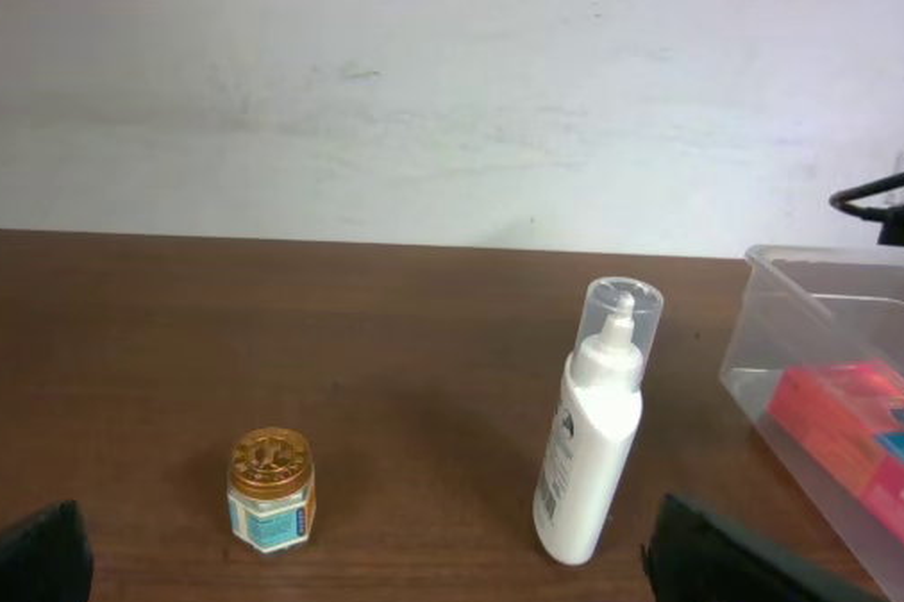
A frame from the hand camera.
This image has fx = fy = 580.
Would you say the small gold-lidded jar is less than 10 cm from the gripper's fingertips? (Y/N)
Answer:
N.
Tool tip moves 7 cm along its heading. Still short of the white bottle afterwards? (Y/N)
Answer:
Y.
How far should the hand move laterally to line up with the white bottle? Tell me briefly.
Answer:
Close to 9.3 cm right.
